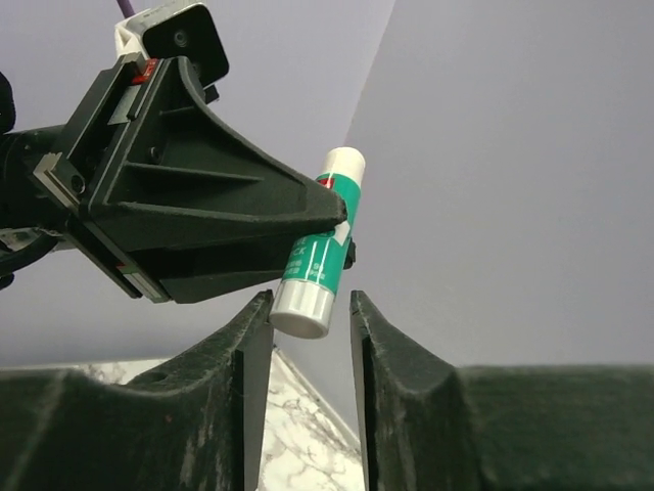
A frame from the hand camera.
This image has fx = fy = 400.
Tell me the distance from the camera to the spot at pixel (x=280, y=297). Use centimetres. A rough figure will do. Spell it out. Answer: thirteen centimetres
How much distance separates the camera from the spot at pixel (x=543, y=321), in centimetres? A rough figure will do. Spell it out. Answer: fifty-two centimetres
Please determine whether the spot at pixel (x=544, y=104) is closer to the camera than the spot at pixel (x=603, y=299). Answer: no
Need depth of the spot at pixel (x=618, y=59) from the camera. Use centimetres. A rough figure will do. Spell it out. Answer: forty-nine centimetres
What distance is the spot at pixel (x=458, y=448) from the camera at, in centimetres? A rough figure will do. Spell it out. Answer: four centimetres
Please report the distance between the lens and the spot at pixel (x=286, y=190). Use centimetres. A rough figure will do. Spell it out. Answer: fourteen centimetres
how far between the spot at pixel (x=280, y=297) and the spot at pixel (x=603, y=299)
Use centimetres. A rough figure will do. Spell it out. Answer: forty-nine centimetres
